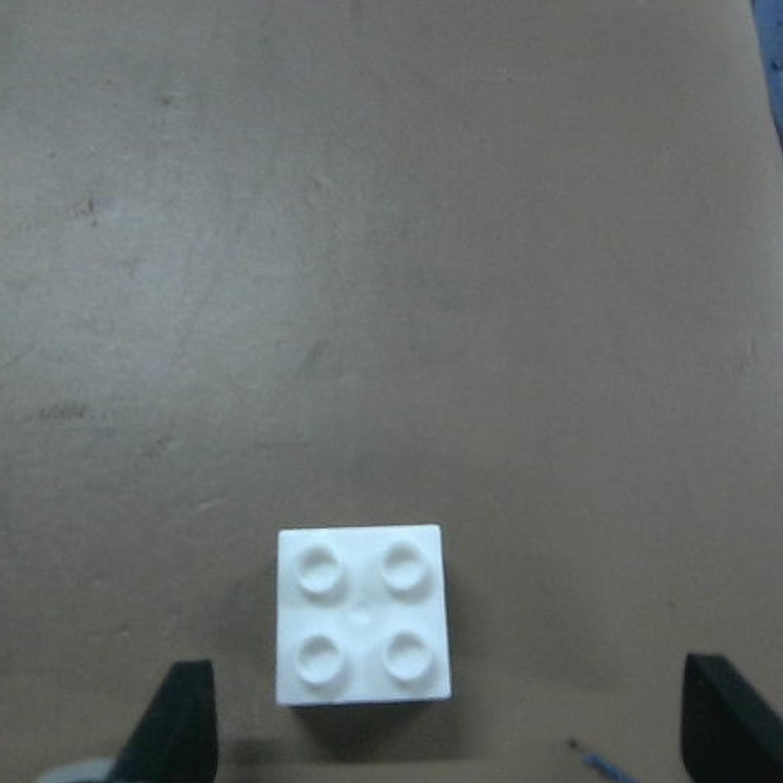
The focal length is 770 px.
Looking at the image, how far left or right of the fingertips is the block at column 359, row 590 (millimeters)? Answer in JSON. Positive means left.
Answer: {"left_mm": 17}
